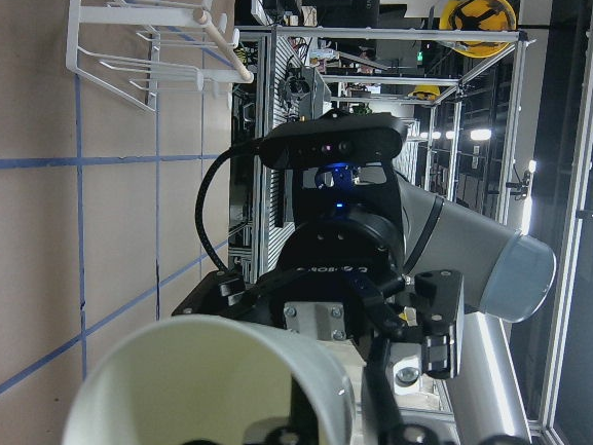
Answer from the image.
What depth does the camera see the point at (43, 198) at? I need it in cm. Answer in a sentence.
In camera coordinates, the point at (43, 198) has a depth of 56.6 cm.
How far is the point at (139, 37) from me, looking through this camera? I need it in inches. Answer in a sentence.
Looking through the camera, the point at (139, 37) is about 30.3 in away.
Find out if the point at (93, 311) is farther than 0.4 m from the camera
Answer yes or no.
Yes
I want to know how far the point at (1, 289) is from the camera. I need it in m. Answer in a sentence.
From where the picture was taken, the point at (1, 289) is about 0.505 m away.
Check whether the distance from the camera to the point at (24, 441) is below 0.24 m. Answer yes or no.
No
